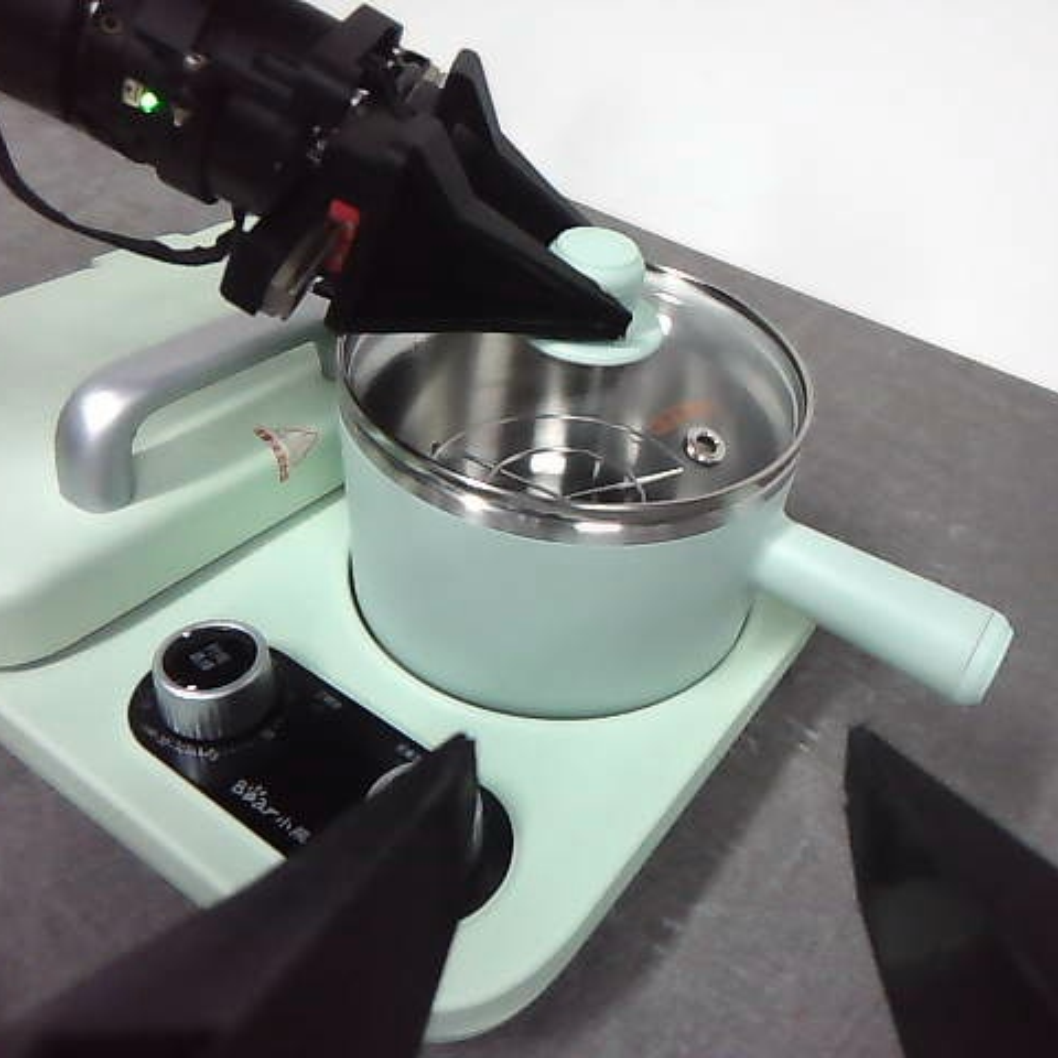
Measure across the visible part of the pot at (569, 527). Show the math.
Actual size ≈ 15.3 cm
Opposite edges: (667, 268), (682, 689)
Size in the image = √((682 - 667)² + (689 - 268)²) = 421 px
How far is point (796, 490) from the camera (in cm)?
54.1
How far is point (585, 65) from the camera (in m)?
0.738
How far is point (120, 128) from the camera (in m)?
0.269
